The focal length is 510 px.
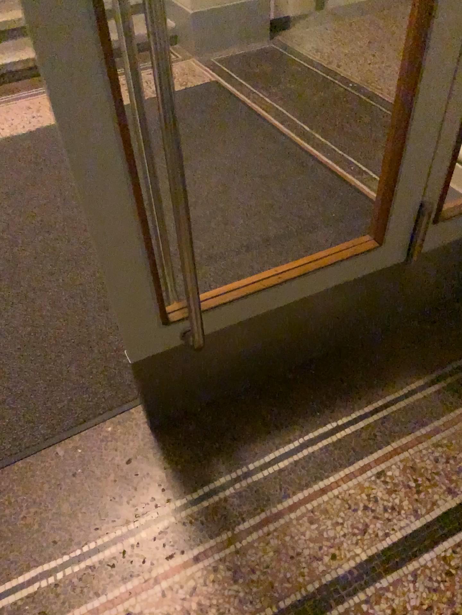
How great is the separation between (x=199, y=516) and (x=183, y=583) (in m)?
0.16

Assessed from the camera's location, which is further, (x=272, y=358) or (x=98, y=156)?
(x=272, y=358)

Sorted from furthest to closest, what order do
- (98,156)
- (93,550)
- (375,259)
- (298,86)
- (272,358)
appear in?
(298,86), (272,358), (375,259), (93,550), (98,156)

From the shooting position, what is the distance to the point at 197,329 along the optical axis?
118cm

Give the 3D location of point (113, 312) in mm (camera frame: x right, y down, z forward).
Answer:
(-260, 25, 1138)

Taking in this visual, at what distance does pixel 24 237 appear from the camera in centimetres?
219

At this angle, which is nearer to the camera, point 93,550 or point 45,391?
point 93,550

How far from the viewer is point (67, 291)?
6.37 feet

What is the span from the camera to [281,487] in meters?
1.37

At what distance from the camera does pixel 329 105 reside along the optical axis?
293cm

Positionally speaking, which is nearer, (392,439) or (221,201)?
(392,439)

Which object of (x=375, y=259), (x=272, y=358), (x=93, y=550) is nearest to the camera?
(x=93, y=550)

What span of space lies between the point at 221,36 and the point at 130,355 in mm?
2999

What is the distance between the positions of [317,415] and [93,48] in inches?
44.7

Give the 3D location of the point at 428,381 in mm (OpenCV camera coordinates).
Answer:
(612, 250, 1576)

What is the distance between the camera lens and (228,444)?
1.46 m

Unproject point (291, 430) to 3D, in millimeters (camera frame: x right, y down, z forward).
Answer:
(178, 376, 1486)

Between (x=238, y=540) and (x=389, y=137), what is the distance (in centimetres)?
105

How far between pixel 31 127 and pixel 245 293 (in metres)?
2.18

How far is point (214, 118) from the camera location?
9.56 feet

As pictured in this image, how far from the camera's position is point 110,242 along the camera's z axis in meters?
1.01

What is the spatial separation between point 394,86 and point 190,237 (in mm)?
562

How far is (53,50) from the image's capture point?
76cm
